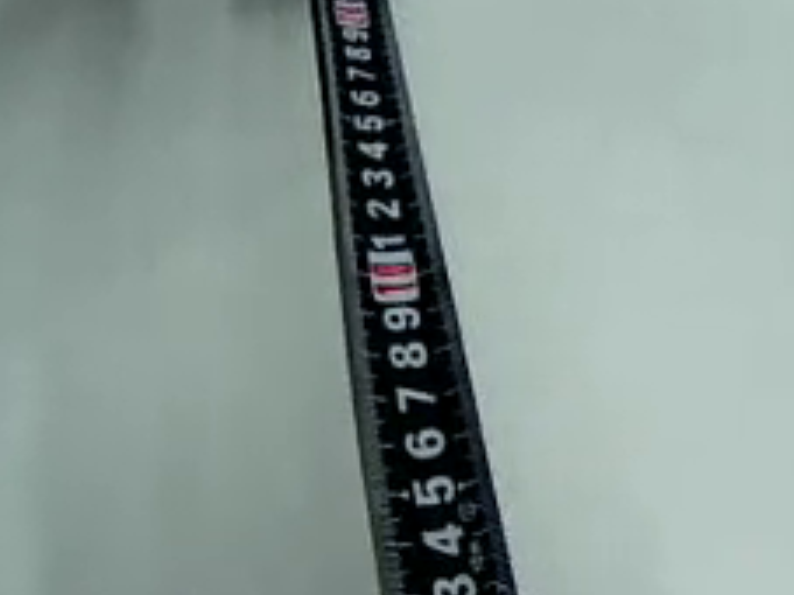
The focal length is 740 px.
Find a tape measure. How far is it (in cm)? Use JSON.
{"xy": [431, 498], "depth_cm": 14.2}
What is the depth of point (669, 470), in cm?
15.6
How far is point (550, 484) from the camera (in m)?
0.157
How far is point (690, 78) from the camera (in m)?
0.202
